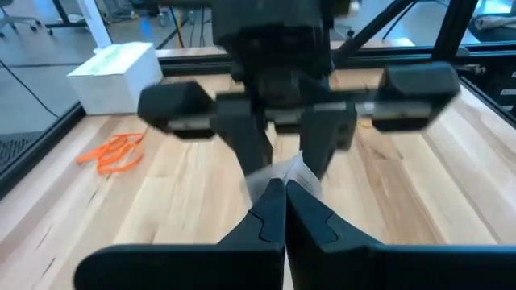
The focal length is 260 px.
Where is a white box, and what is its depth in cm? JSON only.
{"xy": [110, 80], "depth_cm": 43.9}
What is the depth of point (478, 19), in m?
1.442
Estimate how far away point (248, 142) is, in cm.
15.3
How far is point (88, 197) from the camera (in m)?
0.333
